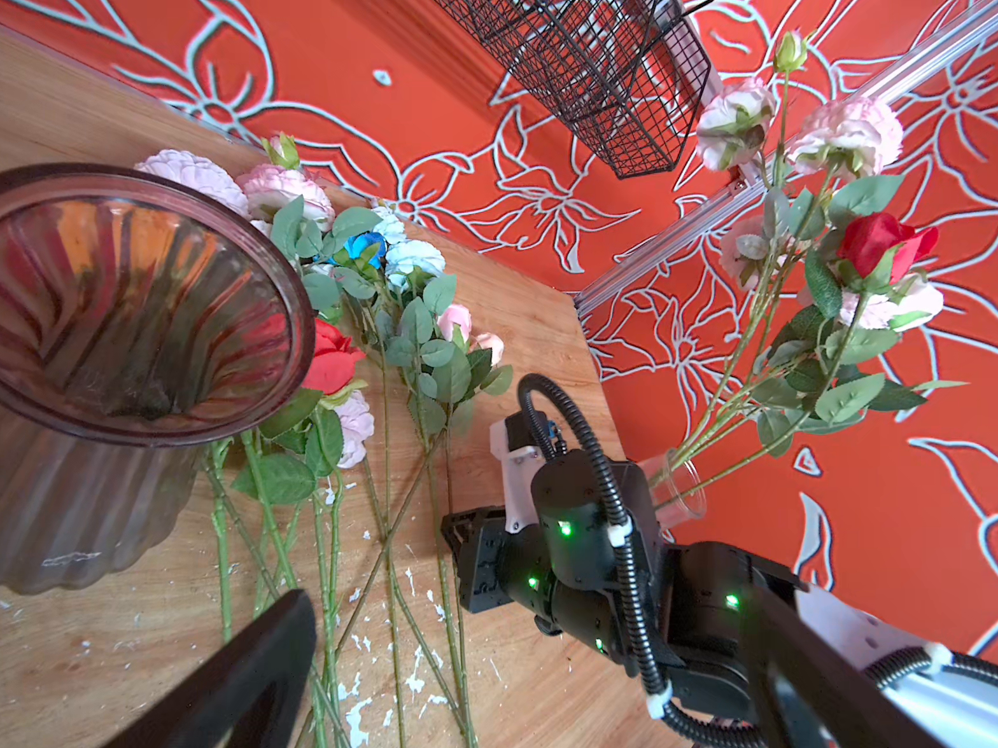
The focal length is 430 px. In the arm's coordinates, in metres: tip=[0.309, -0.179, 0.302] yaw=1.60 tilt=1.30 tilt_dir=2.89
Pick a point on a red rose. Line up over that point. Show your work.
Red rose: at (333, 367)
Going straight down, the gripper lands at: (164, 714)
Offset right in the picture ≈ -0.001 m
Offset up in the picture ≈ 0.188 m
Picture right, in the arm's axes = (cos(yaw), sin(yaw)) = (cos(1.60), sin(1.60)) = (-0.029, 1.000)
Picture up, in the arm's axes = (-sin(yaw), cos(yaw)) = (-1.000, -0.029)
Move = offset right · picture right + offset up · picture up = -0.001 · (-0.029, 1.000) + 0.188 · (-1.000, -0.029) = (-0.188, -0.006) m
Goal = tip + move = (0.309, -0.179) + (-0.188, -0.006) = (0.121, -0.185) m
Length of the move = √((-0.188)² + (-0.006)²) = 0.188 m
Lined up already (within 0.02 m)? 0.188 ≥ 0.02, so no
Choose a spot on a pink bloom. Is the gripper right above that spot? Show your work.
Pink bloom: at (274, 184)
Going straight down, the gripper lands at: (164, 714)
Offset right in the picture ≈ -0.094 m (as if seen from straight overhead; perspective puts the point's pixel right of the landing spot)
Offset up in the picture ≈ 0.323 m
Picture right, in the arm's axes = (cos(yaw), sin(yaw)) = (cos(1.60), sin(1.60)) = (-0.029, 1.000)
Picture up, in the arm's axes = (-sin(yaw), cos(yaw)) = (-1.000, -0.029)
Move = offset right · picture right + offset up · picture up = -0.094 · (-0.029, 1.000) + 0.323 · (-1.000, -0.029) = (-0.320, -0.103) m
Goal = tip + move = (0.309, -0.179) + (-0.320, -0.103) = (-0.011, -0.282) m
Length of the move = √((-0.320)² + (-0.103)²) = 0.336 m
Lined up (within 0.02 m)? 0.336 ≥ 0.02, so no
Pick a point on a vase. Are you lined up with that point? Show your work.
Vase: at (108, 301)
Going straight down, the gripper lands at: (164, 714)
Offset right in the picture ≈ -0.108 m
Offset up in the picture ≈ 0.102 m
Picture right, in the arm's axes = (cos(yaw), sin(yaw)) = (cos(1.60), sin(1.60)) = (-0.029, 1.000)
Picture up, in the arm's axes = (-sin(yaw), cos(yaw)) = (-1.000, -0.029)
Move = offset right · picture right + offset up · picture up = -0.108 · (-0.029, 1.000) + 0.102 · (-1.000, -0.029) = (-0.099, -0.111) m
Goal = tip + move = (0.309, -0.179) + (-0.099, -0.111) = (0.210, -0.290) m
Length of the move = √((-0.099)² + (-0.111)²) = 0.149 m
Lined up (within 0.02 m)? 0.149 ≥ 0.02, so no
